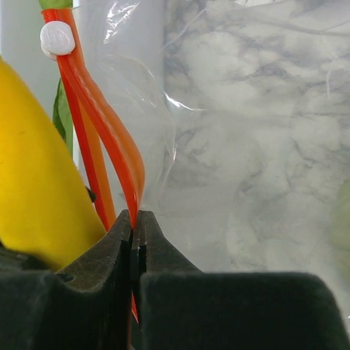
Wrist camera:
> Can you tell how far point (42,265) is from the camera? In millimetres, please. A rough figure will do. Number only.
113
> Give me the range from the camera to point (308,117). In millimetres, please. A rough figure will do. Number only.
295
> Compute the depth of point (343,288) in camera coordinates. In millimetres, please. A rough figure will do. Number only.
276
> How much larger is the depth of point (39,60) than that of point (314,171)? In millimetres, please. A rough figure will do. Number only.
274
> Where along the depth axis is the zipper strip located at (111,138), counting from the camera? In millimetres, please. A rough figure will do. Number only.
127
